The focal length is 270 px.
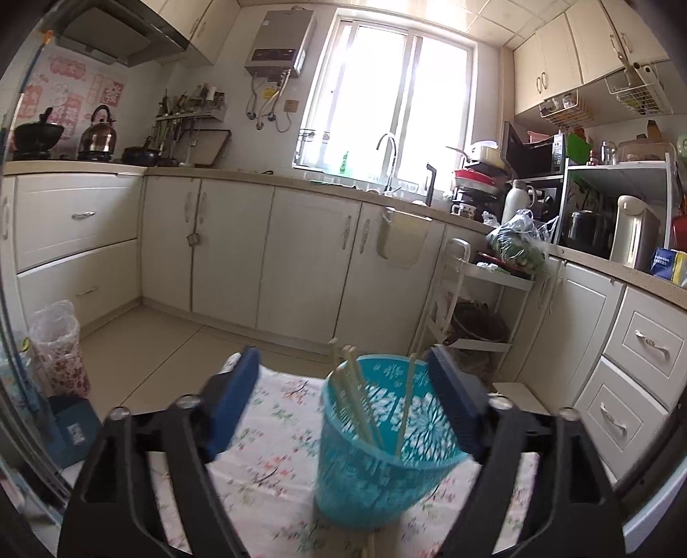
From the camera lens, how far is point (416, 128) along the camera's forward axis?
153.0 cm

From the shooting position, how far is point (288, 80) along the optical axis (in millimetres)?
1366

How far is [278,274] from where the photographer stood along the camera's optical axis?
114.8 cm

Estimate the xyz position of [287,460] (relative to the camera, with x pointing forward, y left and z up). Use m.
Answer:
(0.255, 0.066, -0.215)

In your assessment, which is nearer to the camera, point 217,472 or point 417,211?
point 217,472

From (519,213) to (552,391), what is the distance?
710 millimetres

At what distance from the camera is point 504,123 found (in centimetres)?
109.2

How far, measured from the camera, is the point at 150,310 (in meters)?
1.20

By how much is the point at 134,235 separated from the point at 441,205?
1.81 metres

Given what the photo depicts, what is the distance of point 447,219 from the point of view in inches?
41.75

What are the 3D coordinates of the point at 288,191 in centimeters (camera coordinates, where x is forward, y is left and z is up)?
(105.4, 22.7, 36.6)

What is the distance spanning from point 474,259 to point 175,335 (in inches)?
55.82

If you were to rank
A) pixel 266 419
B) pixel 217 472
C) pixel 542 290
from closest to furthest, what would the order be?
pixel 217 472 → pixel 266 419 → pixel 542 290

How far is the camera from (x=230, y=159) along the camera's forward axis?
1499mm

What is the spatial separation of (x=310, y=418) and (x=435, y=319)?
2.797ft

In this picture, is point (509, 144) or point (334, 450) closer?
point (334, 450)

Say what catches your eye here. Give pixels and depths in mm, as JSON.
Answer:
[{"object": "teal plastic cup", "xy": [378, 456], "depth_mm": 130}]

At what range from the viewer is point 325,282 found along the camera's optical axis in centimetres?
115.1
